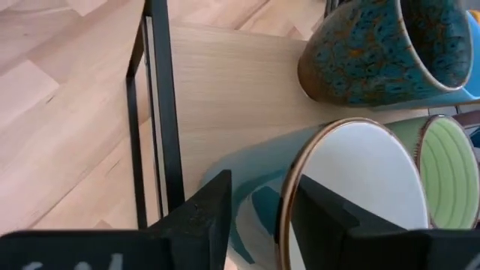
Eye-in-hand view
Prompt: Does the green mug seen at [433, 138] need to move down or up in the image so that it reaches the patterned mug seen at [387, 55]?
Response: Up.

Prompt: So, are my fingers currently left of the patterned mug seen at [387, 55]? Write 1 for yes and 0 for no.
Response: 1

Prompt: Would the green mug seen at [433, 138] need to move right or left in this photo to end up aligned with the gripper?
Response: Left.

